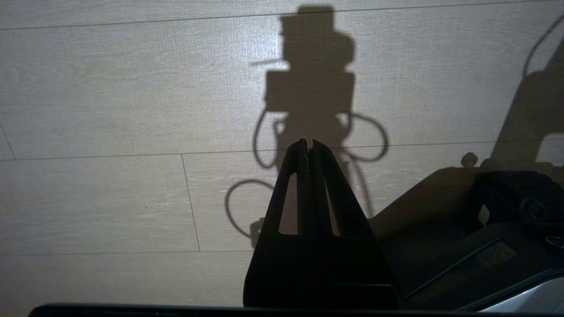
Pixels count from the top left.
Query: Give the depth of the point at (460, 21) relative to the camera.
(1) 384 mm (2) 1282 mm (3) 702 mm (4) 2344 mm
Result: (1)
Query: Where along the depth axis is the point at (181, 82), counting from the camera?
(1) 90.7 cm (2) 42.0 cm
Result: (2)
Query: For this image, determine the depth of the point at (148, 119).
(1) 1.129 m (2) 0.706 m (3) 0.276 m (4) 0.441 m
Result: (4)
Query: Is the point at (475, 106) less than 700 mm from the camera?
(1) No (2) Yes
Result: (2)
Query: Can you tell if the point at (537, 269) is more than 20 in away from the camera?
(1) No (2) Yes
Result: (1)
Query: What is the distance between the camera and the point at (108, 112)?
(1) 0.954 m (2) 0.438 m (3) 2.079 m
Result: (2)
